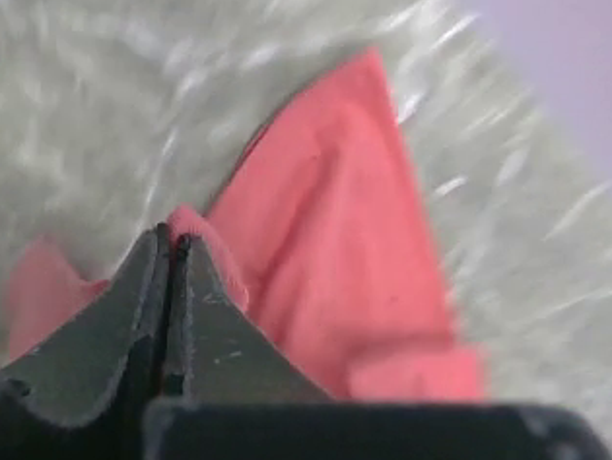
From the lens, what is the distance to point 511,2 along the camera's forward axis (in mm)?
450

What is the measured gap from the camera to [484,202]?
0.513 metres

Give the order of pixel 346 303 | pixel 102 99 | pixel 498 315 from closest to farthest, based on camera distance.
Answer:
pixel 102 99
pixel 346 303
pixel 498 315

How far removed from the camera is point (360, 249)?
449mm

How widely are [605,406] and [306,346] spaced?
0.303 metres

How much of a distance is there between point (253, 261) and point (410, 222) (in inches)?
4.25

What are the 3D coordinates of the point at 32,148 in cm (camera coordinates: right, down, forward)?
(-12.6, -3.7, 33.6)

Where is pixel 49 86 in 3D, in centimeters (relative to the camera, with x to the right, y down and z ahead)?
(-11.8, -6.6, 33.5)

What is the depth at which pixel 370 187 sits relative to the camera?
1.456 ft

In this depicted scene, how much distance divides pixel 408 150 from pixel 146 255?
356mm

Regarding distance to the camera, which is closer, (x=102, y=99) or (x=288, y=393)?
(x=288, y=393)

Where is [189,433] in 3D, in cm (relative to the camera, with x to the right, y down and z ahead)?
(-0.5, 0.9, 3.3)

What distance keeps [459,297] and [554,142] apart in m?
0.130

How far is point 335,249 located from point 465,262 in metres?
0.114

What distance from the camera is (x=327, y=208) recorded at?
42.7 centimetres

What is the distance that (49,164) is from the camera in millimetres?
342

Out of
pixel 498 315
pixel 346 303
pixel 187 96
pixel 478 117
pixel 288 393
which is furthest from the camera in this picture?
pixel 498 315

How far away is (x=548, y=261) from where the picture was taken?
1.835 feet

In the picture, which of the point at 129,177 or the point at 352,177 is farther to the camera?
the point at 352,177

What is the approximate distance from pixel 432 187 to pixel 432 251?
1.56 inches

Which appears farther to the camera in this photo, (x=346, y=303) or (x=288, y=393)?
(x=346, y=303)

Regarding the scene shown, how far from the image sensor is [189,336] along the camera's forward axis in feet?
0.306

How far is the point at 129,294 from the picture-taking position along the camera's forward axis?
0.107 metres
